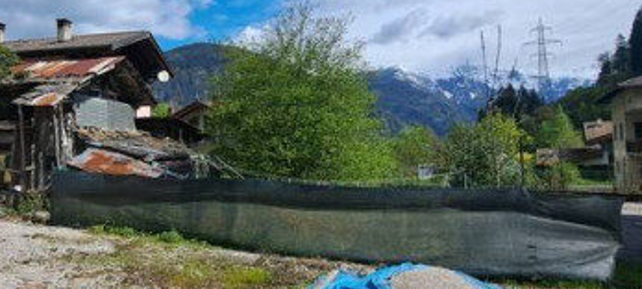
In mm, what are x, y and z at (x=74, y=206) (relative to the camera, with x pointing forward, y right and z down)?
(13767, -5923, 1508)

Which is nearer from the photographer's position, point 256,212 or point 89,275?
point 89,275

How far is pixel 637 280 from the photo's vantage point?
34.7ft

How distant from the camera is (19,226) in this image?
44.4 ft

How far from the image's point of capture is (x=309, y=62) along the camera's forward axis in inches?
842

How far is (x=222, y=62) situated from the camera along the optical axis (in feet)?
75.2

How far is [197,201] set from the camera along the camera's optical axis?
12.5 meters

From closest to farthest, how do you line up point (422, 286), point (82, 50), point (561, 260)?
1. point (422, 286)
2. point (561, 260)
3. point (82, 50)

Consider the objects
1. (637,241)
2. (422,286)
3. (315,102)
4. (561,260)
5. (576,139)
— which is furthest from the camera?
(576,139)

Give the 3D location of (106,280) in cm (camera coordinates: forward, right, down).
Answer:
(882, -327, 207)

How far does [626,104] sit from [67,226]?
41.9 meters

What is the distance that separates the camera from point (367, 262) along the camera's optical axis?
10973mm

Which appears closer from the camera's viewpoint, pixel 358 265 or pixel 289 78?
pixel 358 265

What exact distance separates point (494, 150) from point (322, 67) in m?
10.2

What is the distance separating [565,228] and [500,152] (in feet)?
59.4

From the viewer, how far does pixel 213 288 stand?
882 centimetres

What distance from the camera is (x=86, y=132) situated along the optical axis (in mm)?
16950

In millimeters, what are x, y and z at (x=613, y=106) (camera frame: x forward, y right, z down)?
(50051, 21921, -3034)

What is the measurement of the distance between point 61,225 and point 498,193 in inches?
387

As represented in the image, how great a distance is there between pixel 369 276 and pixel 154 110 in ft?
92.9

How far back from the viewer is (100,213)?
1351cm

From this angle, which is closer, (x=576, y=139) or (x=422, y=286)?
(x=422, y=286)

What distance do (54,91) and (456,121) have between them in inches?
933
